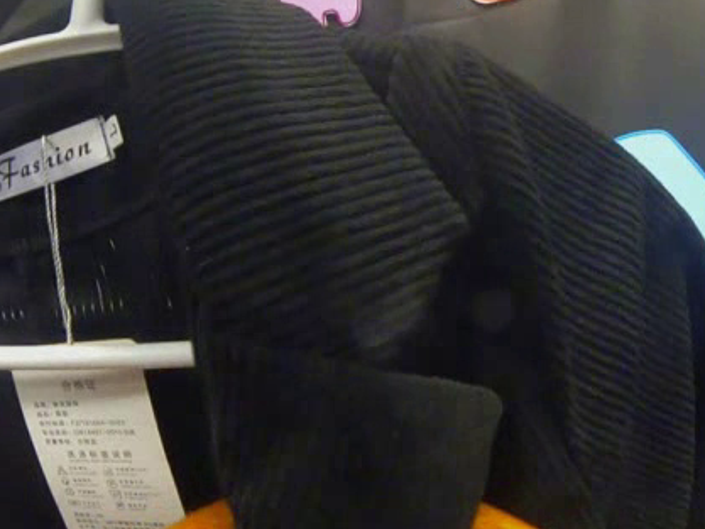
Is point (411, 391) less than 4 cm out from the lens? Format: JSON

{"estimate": false}

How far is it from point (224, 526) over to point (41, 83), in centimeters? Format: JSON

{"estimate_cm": 14.9}

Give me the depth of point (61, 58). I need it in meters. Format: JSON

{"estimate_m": 0.128}

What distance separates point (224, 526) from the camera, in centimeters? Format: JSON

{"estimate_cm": 11.0}

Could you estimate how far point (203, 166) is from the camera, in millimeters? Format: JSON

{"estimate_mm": 100}

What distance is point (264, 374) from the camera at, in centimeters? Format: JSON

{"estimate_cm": 10.1}

